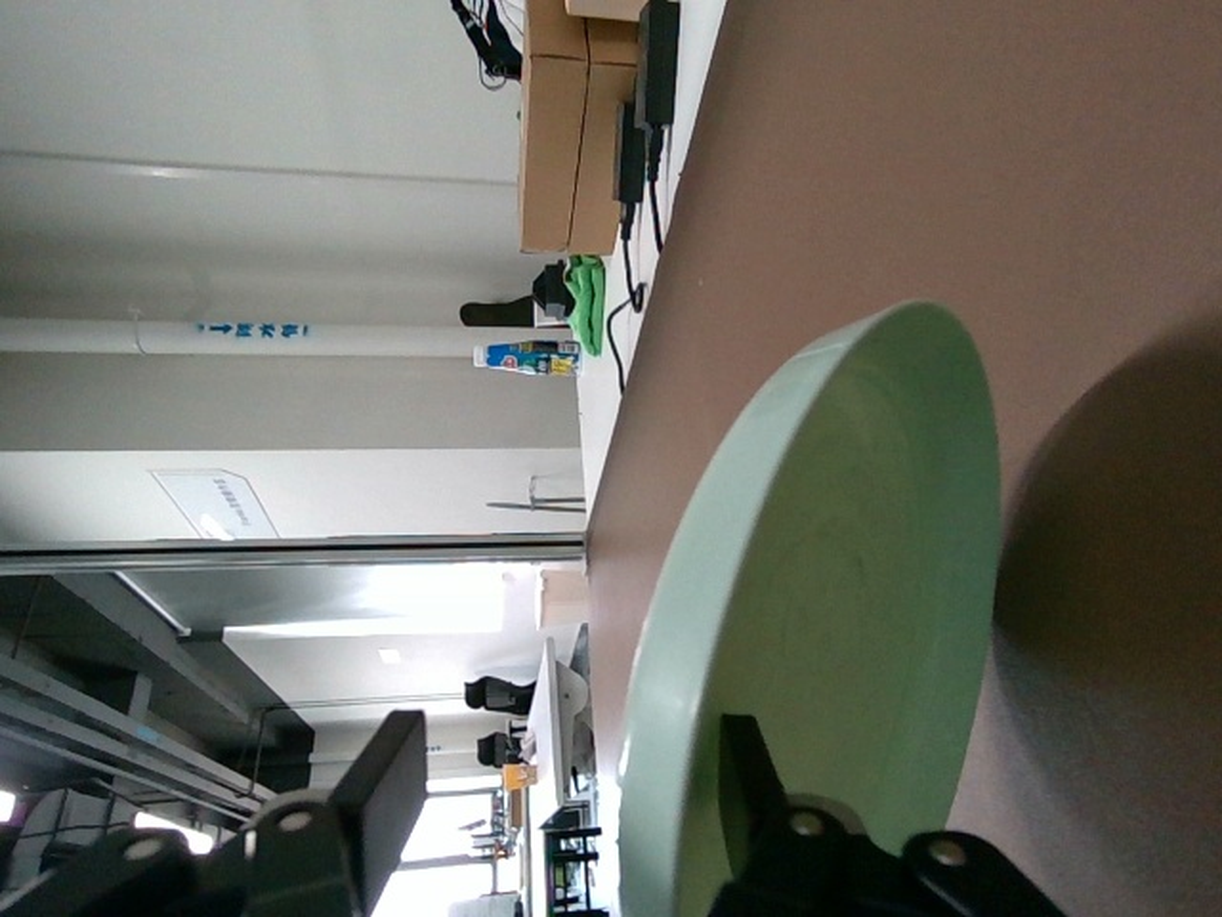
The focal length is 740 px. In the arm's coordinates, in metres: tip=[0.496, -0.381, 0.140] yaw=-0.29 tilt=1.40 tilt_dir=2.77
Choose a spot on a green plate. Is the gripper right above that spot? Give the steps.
Green plate: at (825, 593)
Going straight down, the gripper lands at: (1131, 698)
Error right in the image ~ -0.008 m
Error up in the image ~ 0.030 m
Image right, in the arm's axes = (cos(yaw), sin(yaw)) = (cos(-0.29), sin(-0.29)) = (0.958, -0.286)
Image up, in the arm's axes = (-sin(yaw), cos(yaw)) = (0.286, 0.958)
Move = error right * image right + error up * image up = -0.008 * (0.958, -0.286) + 0.030 * (0.286, 0.958) = (0.001, 0.031) m
Target = tip + move = (0.496, -0.381) + (0.001, 0.031) = (0.497, -0.350) m
Length of the move = sqrt(0.001**2 + 0.031**2) = 0.031 m
Lined up (within 0.02 m)? 0.031 >= 0.02, so no
